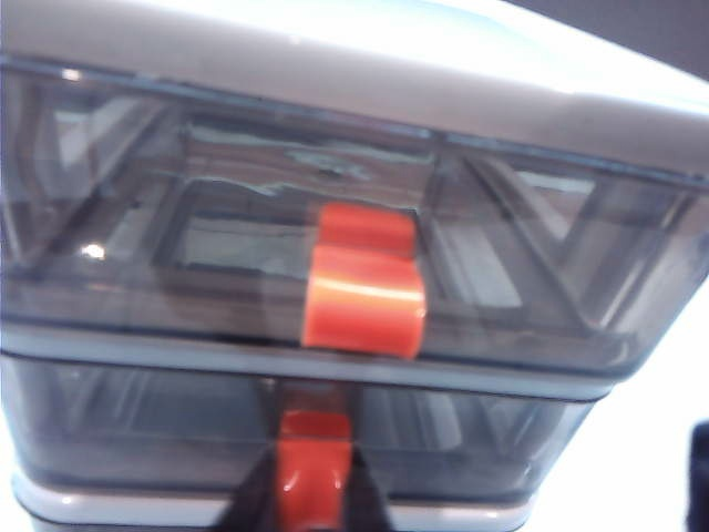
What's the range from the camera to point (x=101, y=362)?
0.086 m
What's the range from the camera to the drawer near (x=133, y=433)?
0.096 m
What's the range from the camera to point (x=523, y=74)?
0.073 m
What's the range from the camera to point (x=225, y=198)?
0.076 m
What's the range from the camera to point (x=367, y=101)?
0.071 m
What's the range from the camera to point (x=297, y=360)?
0.087 m
